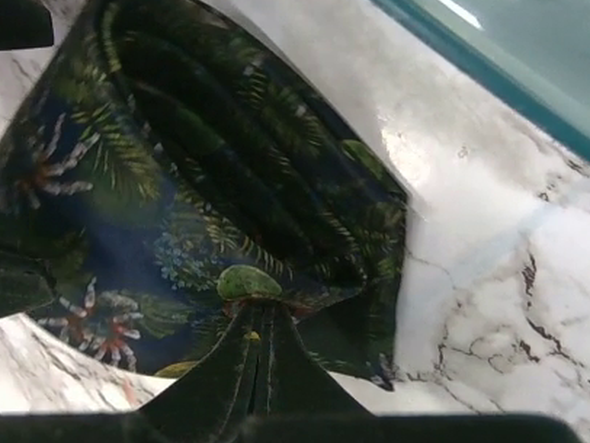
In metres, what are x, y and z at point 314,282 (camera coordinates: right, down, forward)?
(0.005, 0.014, 0.133)

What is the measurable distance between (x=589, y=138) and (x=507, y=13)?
0.033 meters

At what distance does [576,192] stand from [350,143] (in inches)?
2.14

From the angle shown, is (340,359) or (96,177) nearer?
(96,177)

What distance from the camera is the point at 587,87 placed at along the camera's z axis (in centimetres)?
12.5

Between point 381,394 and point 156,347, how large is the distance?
7.3 centimetres

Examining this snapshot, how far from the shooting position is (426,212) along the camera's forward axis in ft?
0.489

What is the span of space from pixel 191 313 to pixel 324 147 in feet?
0.170

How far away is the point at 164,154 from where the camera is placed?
11.4 centimetres

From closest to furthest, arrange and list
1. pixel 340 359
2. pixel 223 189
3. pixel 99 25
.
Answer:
1. pixel 99 25
2. pixel 223 189
3. pixel 340 359

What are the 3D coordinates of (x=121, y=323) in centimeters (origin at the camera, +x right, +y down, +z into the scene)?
(-4.1, 2.4, 13.3)

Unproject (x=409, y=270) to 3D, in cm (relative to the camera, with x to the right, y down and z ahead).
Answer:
(3.1, 1.4, 15.6)

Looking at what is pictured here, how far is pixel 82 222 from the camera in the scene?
4.81 inches

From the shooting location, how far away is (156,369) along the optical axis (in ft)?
0.458

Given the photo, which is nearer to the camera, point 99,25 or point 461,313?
point 99,25

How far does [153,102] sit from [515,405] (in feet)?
0.400

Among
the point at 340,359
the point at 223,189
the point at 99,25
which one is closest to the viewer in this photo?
the point at 99,25

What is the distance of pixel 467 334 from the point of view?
153mm

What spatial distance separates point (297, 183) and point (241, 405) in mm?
71

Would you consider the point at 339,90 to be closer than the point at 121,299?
No

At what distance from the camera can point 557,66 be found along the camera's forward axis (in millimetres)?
126

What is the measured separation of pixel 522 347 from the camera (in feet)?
0.483

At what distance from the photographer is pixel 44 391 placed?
25.4 centimetres
